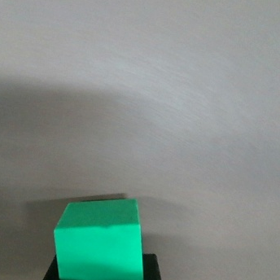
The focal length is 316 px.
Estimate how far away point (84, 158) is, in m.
0.156
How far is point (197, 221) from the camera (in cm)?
16.9
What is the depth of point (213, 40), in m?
0.155
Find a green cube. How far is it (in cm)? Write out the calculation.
Position in the image: (100, 259)
Endpoints: (55, 254), (142, 250)
Size in the image = √((142 - 55)² + (254 - 250)²) = 87 px
Real size ≈ 3.5 cm
Distance from the camera = focal length × real size / size in the image = 316 × 3.5 / 87 = 12.7 cm
